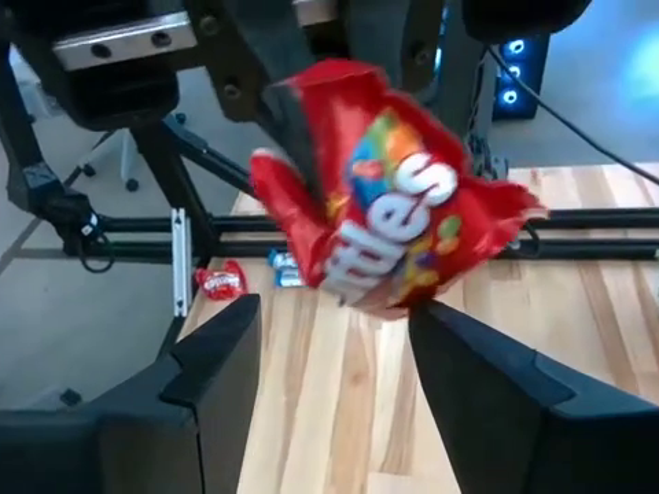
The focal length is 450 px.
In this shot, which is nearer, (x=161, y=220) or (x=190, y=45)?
(x=190, y=45)

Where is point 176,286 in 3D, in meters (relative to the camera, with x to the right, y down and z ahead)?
(-0.220, 0.056, 0.631)

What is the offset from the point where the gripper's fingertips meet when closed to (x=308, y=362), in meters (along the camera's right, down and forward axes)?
(-0.032, 0.124, 0.438)

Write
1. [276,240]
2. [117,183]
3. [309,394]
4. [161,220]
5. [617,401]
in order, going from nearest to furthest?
1. [617,401]
2. [309,394]
3. [276,240]
4. [161,220]
5. [117,183]

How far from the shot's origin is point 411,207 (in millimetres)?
86

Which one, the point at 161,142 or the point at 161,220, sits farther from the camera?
the point at 161,220

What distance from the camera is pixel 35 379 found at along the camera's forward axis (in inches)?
62.88

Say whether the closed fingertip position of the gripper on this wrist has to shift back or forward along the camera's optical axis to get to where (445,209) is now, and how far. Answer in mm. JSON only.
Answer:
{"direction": "back", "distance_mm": 23}

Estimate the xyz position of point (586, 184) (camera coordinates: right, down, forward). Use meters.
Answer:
(0.377, -0.092, 0.669)

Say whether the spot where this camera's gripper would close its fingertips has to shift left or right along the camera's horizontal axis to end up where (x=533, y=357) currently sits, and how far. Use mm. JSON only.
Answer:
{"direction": "right", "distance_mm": 29}

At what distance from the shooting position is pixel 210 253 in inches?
27.29

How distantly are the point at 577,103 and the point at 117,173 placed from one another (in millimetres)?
2452

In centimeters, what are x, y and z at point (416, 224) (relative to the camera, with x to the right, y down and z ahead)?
(1.7, -0.4, 8.6)

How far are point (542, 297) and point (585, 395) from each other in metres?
0.542

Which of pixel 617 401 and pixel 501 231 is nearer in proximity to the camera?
pixel 617 401

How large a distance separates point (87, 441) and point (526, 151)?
2.196m

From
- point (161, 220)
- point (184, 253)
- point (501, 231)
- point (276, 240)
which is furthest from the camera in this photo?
point (161, 220)

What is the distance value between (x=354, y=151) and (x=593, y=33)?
3.247 m

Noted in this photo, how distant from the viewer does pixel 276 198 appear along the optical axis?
0.106m

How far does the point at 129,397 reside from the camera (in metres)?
0.059

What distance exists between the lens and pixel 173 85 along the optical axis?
0.164 meters

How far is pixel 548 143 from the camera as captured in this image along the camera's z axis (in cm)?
201.3

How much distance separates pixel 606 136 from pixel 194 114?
7.291 ft

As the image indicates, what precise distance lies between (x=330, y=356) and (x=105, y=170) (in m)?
2.439

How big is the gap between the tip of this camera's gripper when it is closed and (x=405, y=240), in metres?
0.030

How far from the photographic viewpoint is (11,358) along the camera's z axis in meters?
1.684

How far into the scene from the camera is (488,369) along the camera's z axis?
0.075 meters
